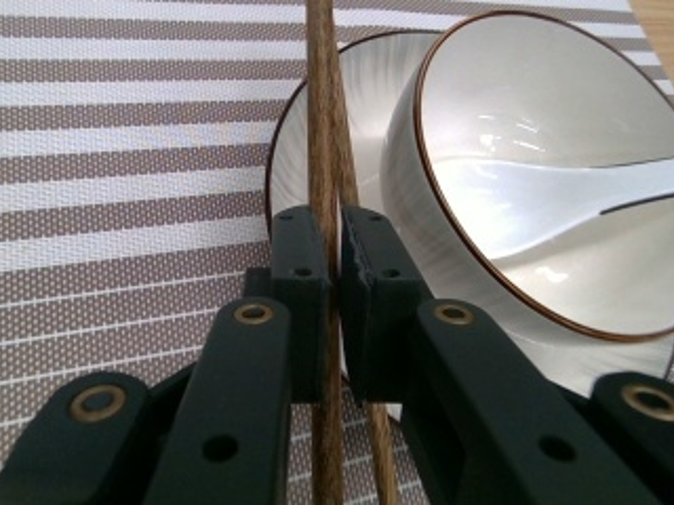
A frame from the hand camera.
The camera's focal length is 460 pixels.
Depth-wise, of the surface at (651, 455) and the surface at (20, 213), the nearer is the surface at (651, 455).
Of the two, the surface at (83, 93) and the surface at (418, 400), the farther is the surface at (83, 93).
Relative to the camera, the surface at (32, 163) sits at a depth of 0.161 metres.
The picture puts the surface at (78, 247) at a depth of 0.158 metres.
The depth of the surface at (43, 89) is 0.172 metres.
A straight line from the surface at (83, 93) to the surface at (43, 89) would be 0.015 metres long.
